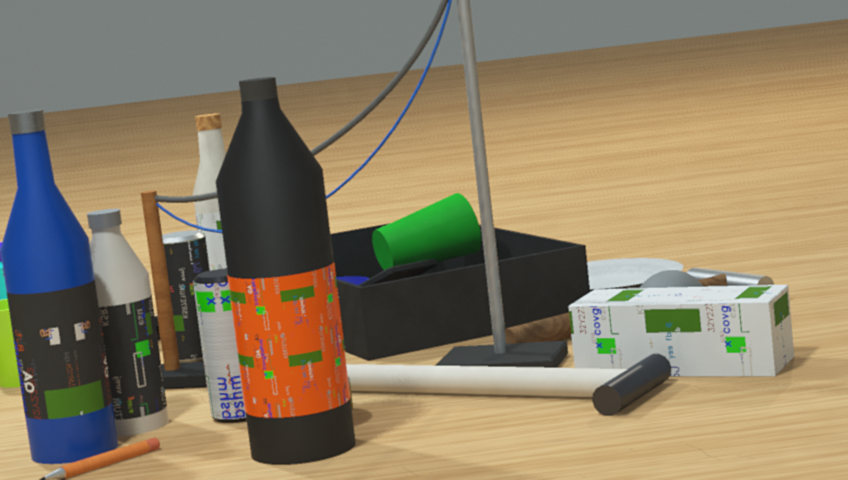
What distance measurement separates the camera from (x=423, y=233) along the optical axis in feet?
6.844

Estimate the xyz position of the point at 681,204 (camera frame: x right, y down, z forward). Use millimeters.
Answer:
(369, -51, 2653)

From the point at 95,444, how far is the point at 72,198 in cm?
206.6

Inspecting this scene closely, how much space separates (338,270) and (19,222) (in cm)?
71.3

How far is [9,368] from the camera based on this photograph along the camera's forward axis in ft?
6.288

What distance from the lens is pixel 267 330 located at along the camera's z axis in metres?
1.488

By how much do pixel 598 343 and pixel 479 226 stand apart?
452mm

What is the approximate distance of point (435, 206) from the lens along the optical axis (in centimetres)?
211.0

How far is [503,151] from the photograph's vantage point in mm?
3577

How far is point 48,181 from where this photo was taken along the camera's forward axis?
5.187 ft

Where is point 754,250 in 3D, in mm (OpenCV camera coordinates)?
(398, 13, 2226)

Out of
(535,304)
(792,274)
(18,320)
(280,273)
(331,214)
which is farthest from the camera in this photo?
(331,214)

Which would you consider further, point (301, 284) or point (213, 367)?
point (213, 367)

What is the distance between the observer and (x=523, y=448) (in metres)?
1.475

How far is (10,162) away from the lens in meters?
4.546

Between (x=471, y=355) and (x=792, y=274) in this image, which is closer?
(x=471, y=355)

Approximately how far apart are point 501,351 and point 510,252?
0.360 m
